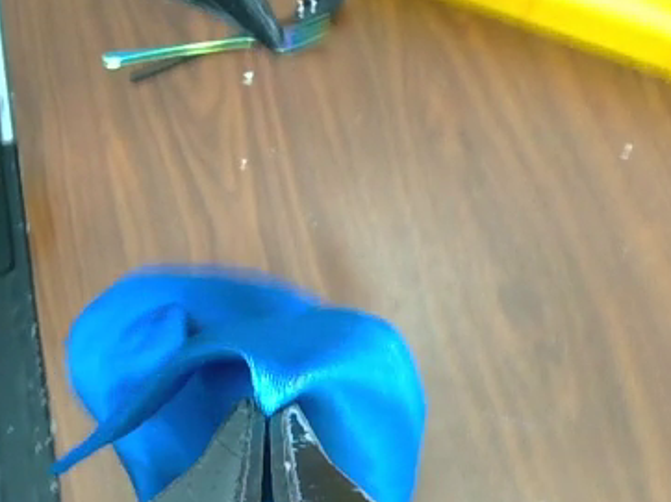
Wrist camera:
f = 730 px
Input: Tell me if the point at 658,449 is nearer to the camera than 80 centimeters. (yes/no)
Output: Yes.
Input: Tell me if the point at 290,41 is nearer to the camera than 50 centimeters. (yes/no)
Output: No.
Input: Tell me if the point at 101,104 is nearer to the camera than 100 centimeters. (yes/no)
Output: Yes.
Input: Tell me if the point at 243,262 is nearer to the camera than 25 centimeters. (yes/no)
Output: No.
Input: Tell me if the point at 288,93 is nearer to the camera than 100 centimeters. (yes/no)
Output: Yes.
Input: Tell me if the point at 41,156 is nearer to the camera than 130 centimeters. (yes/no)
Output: Yes.
